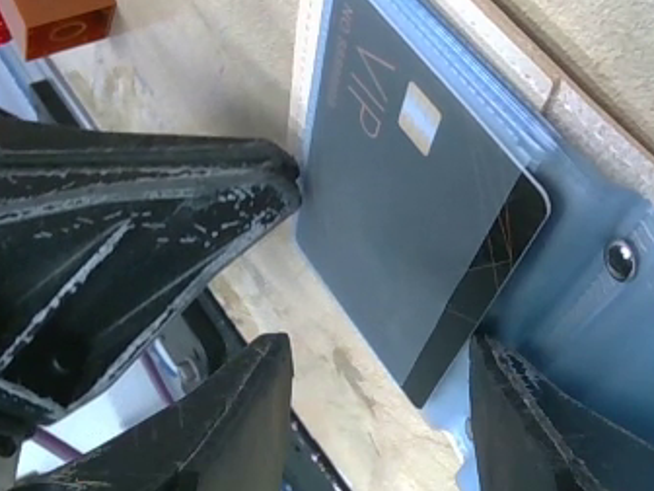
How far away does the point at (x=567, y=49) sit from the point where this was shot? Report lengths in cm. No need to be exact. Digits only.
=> 11
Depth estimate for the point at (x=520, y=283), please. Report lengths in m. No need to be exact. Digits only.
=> 0.12
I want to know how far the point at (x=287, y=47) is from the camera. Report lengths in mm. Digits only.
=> 177
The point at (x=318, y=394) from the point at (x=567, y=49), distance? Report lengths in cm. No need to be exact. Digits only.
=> 18
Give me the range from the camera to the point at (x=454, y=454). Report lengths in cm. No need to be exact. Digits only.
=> 19
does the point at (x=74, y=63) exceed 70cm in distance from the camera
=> nope
